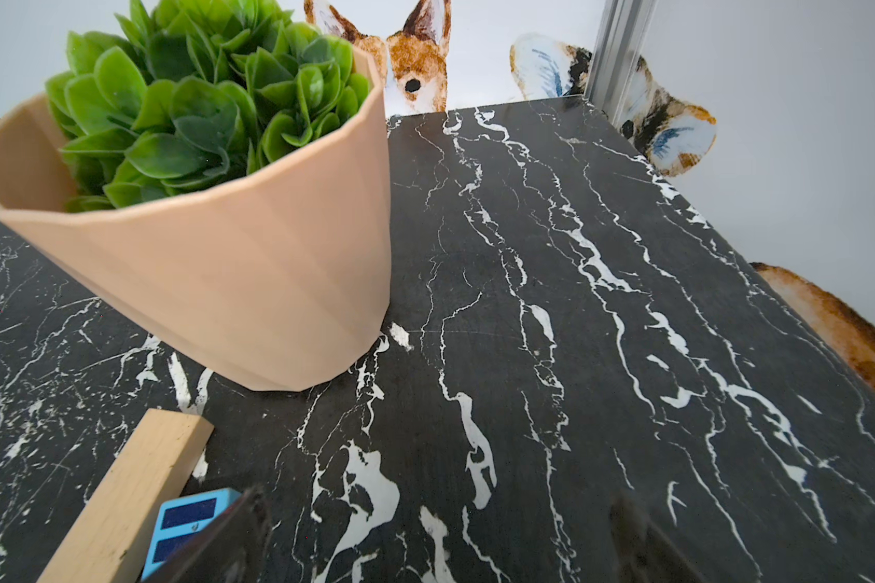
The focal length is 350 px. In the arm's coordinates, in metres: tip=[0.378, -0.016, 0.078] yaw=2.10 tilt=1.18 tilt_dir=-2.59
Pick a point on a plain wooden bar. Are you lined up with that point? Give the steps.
Plain wooden bar: pixel (118, 509)
Where the gripper would land if lowered straight down: (448, 550)
Gap right in the picture ≈ -0.137 m
Gap up in the picture ≈ 0.011 m
Picture right, in the arm's axes = (cos(yaw), sin(yaw)) = (cos(2.10), sin(2.10)) = (-0.505, 0.863)
Picture up, in the arm's axes = (-sin(yaw), cos(yaw)) = (-0.863, -0.505)
Move = gap right × picture right + gap up × picture up = -0.137 × (-0.505, 0.863) + 0.011 × (-0.863, -0.505) = (0.060, -0.124) m
Goal = tip + move = (0.378, -0.016) + (0.060, -0.124) = (0.438, -0.140) m
Distance to move = √(0.060² + (-0.124)²) = 0.138 m
Lined up (within 0.02 m)? 0.138 ≥ 0.02, so no
